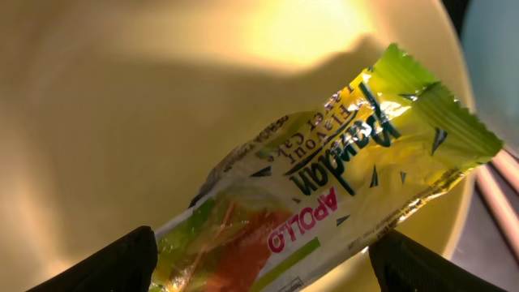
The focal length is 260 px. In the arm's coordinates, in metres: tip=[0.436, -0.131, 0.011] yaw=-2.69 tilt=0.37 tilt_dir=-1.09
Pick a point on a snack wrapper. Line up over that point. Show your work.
Snack wrapper: at (310, 191)
Going straight down, the gripper lands at: (259, 239)
Error right in the picture ≈ 0.017 m
Error up in the picture ≈ 0.019 m
Picture right, in the arm's axes = (cos(yaw), sin(yaw)) = (cos(-2.69), sin(-2.69)) = (-0.900, -0.436)
Picture up, in the arm's axes = (-sin(yaw), cos(yaw)) = (0.436, -0.900)
Move = error right · picture right + error up · picture up = 0.017 · (-0.900, -0.436) + 0.019 · (0.436, -0.900) = (-0.007, -0.025) m
Target = tip + move = (0.436, -0.131) + (-0.007, -0.025) = (0.429, -0.156) m
Length of the move = √((-0.007)² + (-0.025)²) = 0.026 m
Lined up to begin with (within 0.02 m)? 0.026 ≥ 0.02, so no
